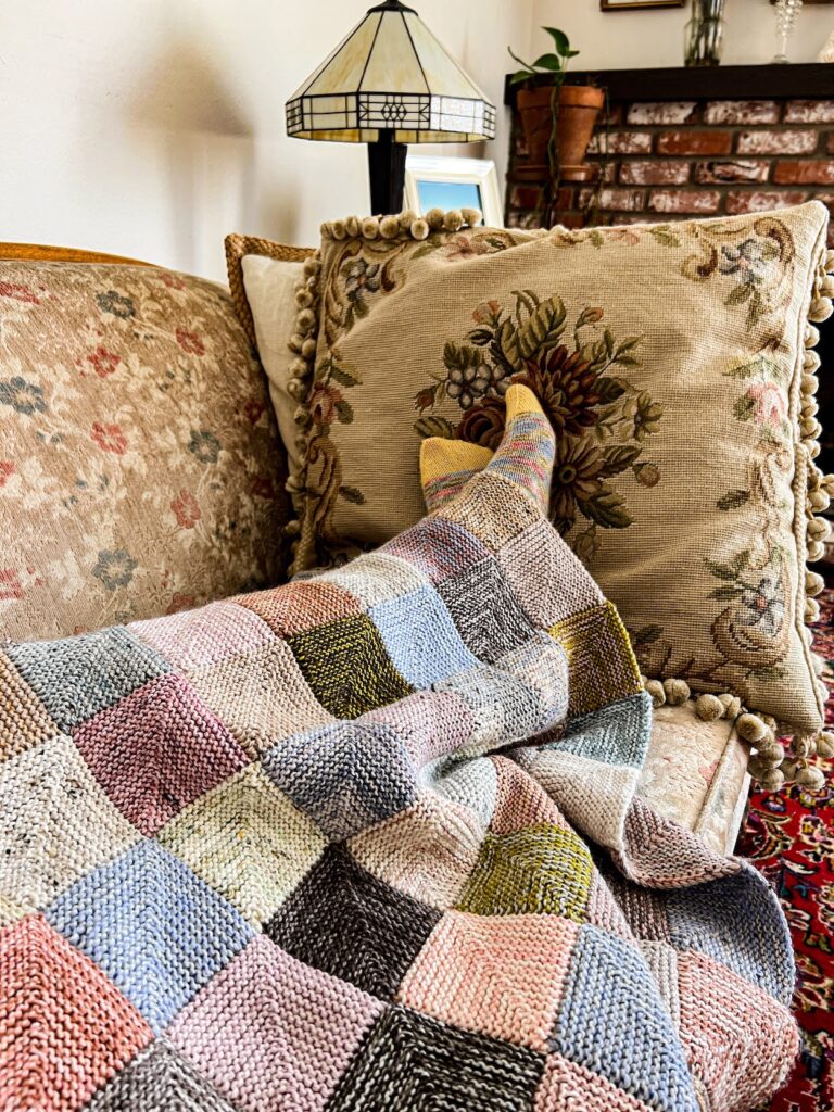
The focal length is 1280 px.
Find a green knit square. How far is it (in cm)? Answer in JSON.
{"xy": [530, 875], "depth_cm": 83.4}
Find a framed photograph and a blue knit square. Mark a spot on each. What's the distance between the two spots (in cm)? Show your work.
Framed photograph: at (454, 186), depth ≈ 254.5 cm
Blue knit square: at (150, 927), depth ≈ 76.4 cm
Gap across the image ≈ 98.5 cm
Depth gap = 254.5 - 76.4 = 178.1 cm
Distance = sqrt(gap across the image^2 + depth gap^2) = sqrt(98.5^2 + 178.1^2) = 203.5 cm
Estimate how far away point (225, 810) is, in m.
0.83
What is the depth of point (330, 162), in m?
2.31
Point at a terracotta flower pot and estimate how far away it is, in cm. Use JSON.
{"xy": [567, 123], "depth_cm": 281.0}
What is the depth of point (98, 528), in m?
1.17
